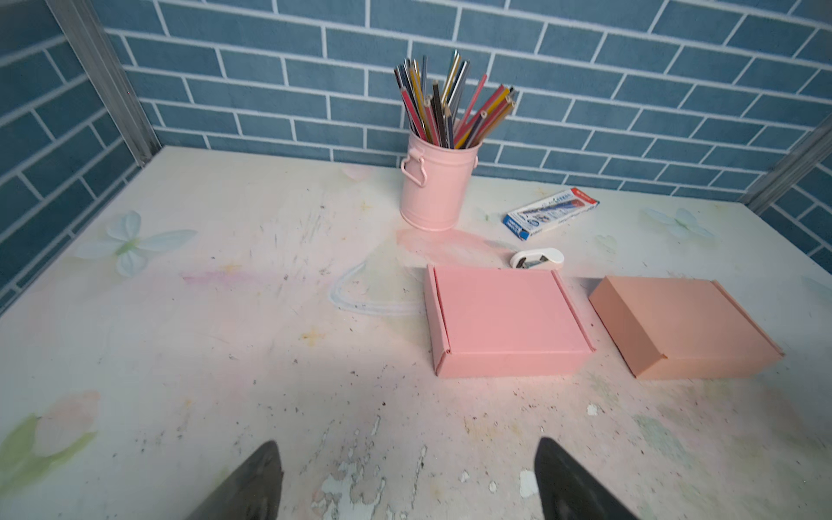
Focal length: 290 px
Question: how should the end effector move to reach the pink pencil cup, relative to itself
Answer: 4.3 cm to the right, 2.5 cm up, 33.0 cm forward

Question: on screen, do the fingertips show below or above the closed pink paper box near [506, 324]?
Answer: below

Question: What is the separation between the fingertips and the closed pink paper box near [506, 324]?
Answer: 22.0 cm

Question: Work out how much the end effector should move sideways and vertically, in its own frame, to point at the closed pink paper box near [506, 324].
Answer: 10.3 cm to the right, 7.5 cm down

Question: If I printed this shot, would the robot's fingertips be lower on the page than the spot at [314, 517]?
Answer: no

